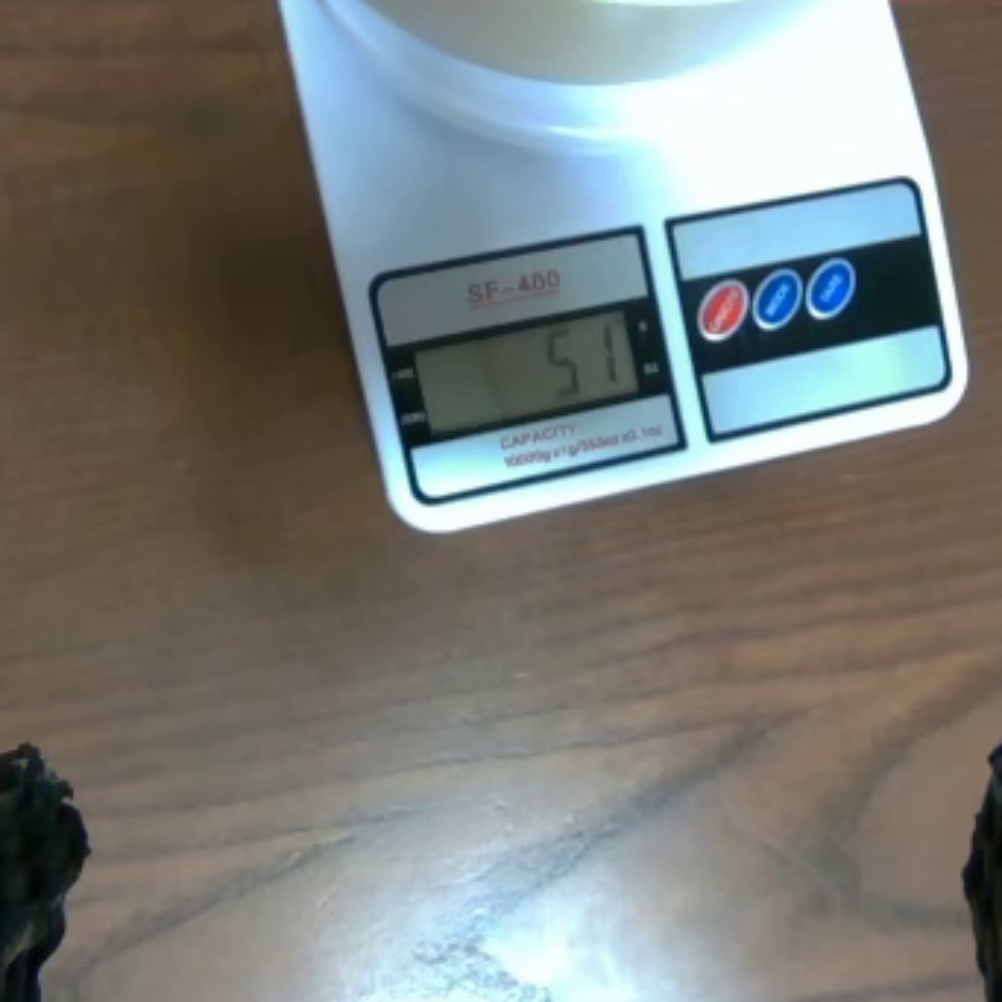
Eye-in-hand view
The bowl at (534, 27) is the target; the vertical direction the scale at (646, 271) needs to travel in the image is up.
To get the scale at (646, 271) to the position of the display at (534, 370), move it in camera terms 1 inch to the left, 1 inch down and 0 inches back.
